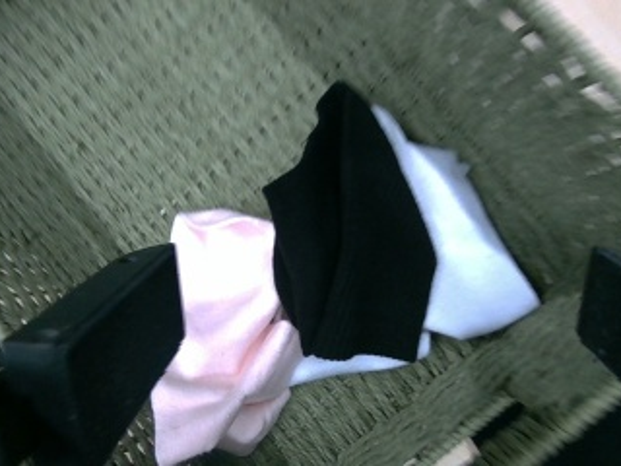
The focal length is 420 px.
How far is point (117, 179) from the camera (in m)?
0.270
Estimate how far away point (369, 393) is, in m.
0.251
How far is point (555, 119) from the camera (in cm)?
17.2
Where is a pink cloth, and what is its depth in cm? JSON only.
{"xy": [222, 389], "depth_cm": 21.1}
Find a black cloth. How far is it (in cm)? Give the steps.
Position in the image: (354, 266)
Edge pixels: (333, 86), (364, 352)
Apparent size = √((364 - 333)² + (352 - 86)²) = 268 px
True size ≈ 12.6 cm
Distance = focal length × true size / apparent size = 420 × 12.6 / 268 = 19.7 cm
